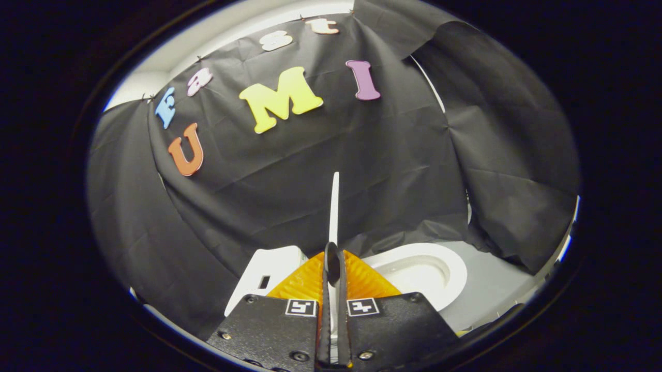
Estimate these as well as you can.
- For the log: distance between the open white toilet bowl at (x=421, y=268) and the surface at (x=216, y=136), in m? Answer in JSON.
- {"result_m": 1.263}
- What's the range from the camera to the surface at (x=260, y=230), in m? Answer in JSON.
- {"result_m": 1.046}
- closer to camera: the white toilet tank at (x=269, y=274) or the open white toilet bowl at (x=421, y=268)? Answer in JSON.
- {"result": "white toilet tank"}
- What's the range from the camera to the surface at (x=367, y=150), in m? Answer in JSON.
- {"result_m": 0.942}
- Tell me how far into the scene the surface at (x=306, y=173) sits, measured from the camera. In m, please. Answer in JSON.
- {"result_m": 0.937}
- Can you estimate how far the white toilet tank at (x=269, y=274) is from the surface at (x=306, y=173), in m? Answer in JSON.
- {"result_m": 0.661}
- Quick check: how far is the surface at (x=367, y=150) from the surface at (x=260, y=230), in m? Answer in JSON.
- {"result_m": 0.932}
